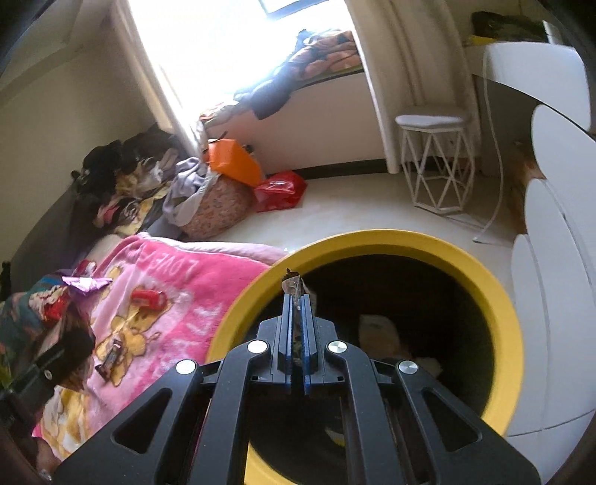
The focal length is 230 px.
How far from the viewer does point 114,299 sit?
40.1cm

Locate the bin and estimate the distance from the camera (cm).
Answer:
(380, 330), 28.0 cm

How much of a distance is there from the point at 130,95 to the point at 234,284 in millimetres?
2769

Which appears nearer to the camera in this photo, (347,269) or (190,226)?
(347,269)

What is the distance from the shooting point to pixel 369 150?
1273mm

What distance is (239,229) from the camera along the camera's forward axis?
1491 mm

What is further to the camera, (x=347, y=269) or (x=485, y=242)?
(x=485, y=242)

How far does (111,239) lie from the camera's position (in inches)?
45.04

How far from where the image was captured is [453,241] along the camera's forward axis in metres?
0.776

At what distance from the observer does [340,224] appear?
3.767 ft

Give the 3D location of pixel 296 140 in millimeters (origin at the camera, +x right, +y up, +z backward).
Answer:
(-2, 701, -1425)

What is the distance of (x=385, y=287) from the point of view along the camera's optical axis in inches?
10.07

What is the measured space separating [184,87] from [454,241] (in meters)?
2.150

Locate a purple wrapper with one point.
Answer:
(86, 282)

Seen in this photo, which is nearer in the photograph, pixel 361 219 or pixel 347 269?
pixel 347 269

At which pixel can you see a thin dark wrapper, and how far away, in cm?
[292,282], 13.6 cm

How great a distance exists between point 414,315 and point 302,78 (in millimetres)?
1337

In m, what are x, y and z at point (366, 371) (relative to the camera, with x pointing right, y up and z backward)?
(0.023, -0.042, -0.066)

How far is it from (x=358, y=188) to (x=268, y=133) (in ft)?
2.417

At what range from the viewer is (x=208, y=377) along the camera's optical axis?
6.9cm
